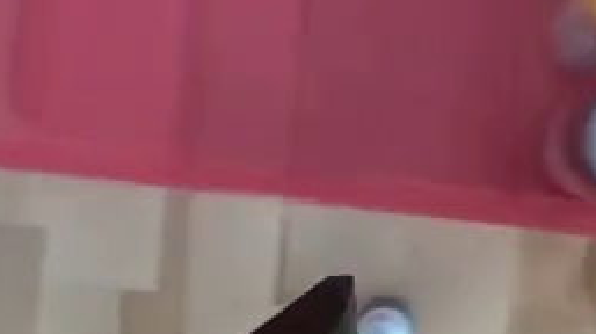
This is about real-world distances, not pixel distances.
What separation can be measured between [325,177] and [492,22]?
8.5 centimetres

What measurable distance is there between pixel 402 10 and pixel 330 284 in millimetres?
192

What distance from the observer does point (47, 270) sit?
300 millimetres

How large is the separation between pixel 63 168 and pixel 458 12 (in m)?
0.158

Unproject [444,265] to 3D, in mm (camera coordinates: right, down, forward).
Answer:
(55, 36, 274)

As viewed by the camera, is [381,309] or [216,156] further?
[216,156]

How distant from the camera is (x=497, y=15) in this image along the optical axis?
273 mm

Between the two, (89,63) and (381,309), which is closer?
(381,309)

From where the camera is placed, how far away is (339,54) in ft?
0.928

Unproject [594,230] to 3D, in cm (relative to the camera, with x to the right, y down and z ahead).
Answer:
(11.0, 2.3, 26.5)

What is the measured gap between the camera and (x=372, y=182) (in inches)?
11.00

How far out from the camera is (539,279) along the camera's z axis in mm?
268

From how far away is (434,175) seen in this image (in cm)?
27.5

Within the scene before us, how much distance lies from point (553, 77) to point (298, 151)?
0.323ft

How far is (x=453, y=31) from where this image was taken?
0.276 meters

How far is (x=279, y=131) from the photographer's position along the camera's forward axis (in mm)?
286

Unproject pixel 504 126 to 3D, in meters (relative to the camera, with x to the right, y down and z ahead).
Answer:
(0.077, -0.015, 0.272)

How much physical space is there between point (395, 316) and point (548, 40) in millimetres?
116

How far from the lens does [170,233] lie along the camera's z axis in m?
0.292

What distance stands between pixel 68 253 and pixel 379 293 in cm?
11.7
